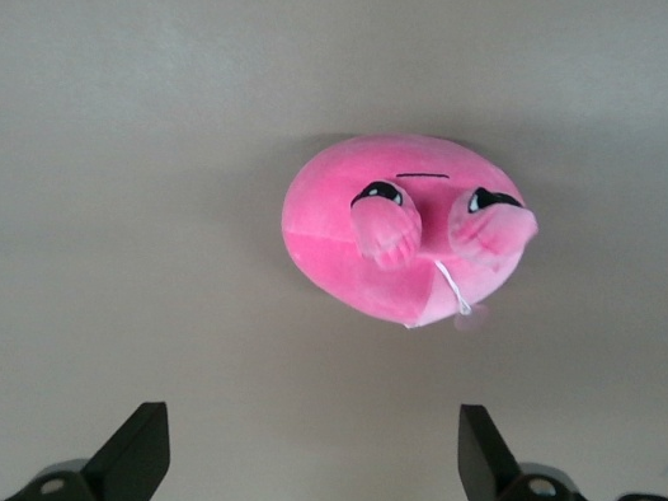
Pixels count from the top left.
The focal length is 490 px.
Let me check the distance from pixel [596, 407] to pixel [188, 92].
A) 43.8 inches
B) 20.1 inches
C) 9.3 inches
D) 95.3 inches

B) 20.1 inches

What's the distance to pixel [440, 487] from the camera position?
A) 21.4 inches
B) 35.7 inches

A) 21.4 inches

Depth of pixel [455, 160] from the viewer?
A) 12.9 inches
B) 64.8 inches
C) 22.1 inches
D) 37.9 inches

A) 12.9 inches

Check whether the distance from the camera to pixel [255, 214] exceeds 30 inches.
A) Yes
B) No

B) No

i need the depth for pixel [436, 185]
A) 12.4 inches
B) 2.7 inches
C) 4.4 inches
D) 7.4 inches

A) 12.4 inches

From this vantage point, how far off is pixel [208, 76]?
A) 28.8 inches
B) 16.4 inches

B) 16.4 inches

